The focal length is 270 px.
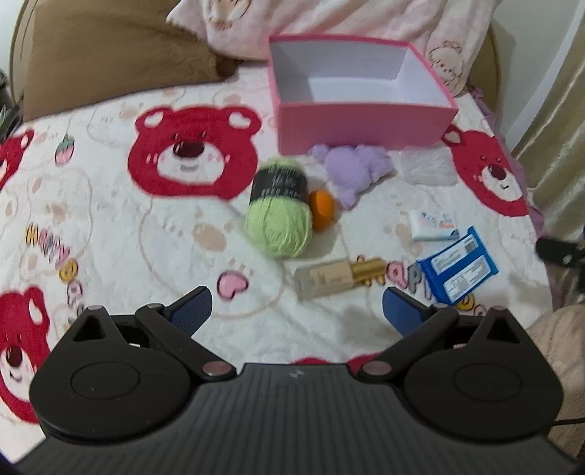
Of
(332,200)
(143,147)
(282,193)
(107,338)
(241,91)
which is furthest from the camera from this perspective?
(241,91)

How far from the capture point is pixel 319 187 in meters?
0.374

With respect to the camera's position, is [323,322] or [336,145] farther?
[336,145]

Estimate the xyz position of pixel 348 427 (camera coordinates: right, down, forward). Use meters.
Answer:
(0.010, 0.040, 0.043)

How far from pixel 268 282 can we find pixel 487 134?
21.42 inches

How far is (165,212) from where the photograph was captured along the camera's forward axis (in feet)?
1.092

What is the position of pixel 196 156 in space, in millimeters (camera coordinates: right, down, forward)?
(-149, -107, 382)

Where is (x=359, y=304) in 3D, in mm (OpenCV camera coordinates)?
(74, 89, 304)

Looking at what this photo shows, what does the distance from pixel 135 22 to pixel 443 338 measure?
24.48 inches

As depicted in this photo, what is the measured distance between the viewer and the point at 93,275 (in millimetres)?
275

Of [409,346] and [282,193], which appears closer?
[409,346]

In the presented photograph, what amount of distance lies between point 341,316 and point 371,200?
0.166 metres

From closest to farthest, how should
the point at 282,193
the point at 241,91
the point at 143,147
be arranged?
the point at 282,193 → the point at 143,147 → the point at 241,91

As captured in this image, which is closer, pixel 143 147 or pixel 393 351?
pixel 393 351

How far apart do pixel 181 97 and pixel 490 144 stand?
624mm

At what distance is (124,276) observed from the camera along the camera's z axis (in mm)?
282

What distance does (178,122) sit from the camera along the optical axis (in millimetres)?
409

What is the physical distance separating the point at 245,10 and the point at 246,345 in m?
0.524

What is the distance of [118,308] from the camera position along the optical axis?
26.1 centimetres

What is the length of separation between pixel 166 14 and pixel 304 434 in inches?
23.21

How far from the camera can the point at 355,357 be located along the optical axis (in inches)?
10.90

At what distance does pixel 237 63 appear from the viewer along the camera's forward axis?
48.4 cm

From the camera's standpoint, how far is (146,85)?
421mm
